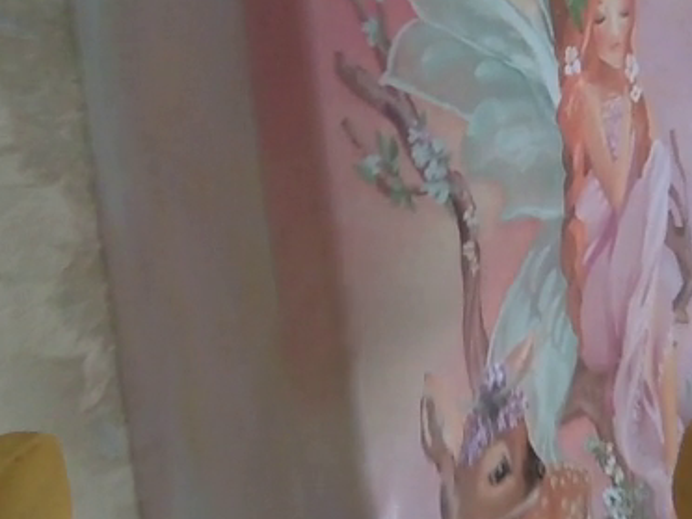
Looking at this photo, what's the depth of the point at column 320, row 311? (in centimeters) Round it. Digits only. Answer: 10
Looking at this photo, what's the depth of the pink tin @ column 382, row 212? (in centimeters) Round it. Digits only. Answer: 10
Looking at this photo, what's the depth of the point at column 39, row 95? (in centimeters) Round it. Digits only. Answer: 15
Looking at this photo, what's the depth of the point at column 426, row 185? (in centimeters) Round it. Digits only. Answer: 11
Looking at this photo, what's the depth of the point at column 322, row 382? (in centimeters) Round it. Digits only. Answer: 10
Looking at this photo, what's the depth of the point at column 95, row 501? (in centimeters) Round it. Digits only. Answer: 17
More than 20 cm between the camera and the point at column 252, row 172? Return a boolean. Answer: False
